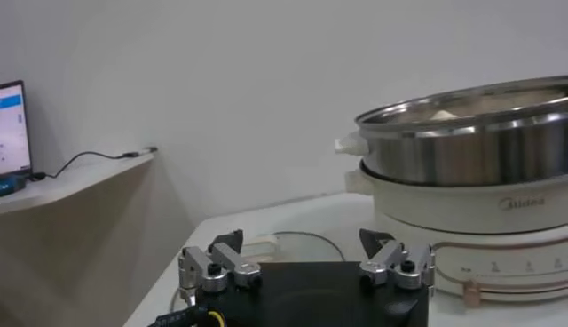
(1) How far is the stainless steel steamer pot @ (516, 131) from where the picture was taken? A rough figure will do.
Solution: The scene depth at the stainless steel steamer pot @ (516, 131) is 0.26 meters.
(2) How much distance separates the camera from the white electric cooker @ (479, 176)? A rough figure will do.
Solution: Seen from the camera, the white electric cooker @ (479, 176) lies at a depth of 0.28 meters.
